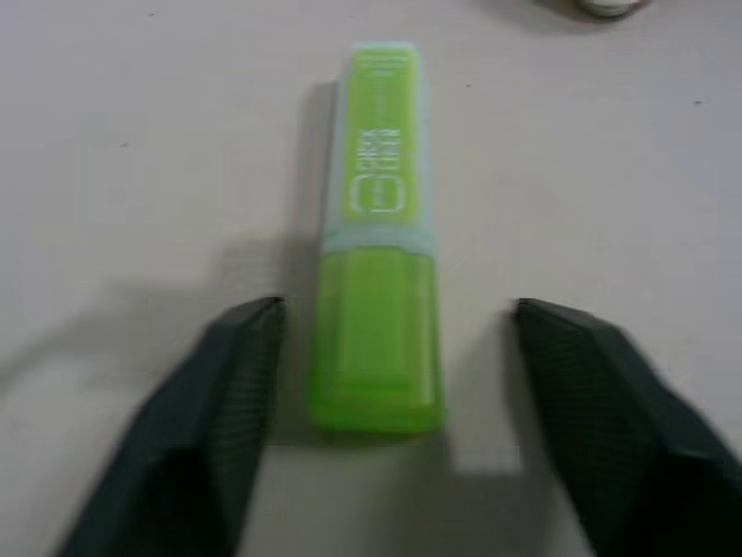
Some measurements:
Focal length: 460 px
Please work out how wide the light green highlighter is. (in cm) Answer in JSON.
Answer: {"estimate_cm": 2}
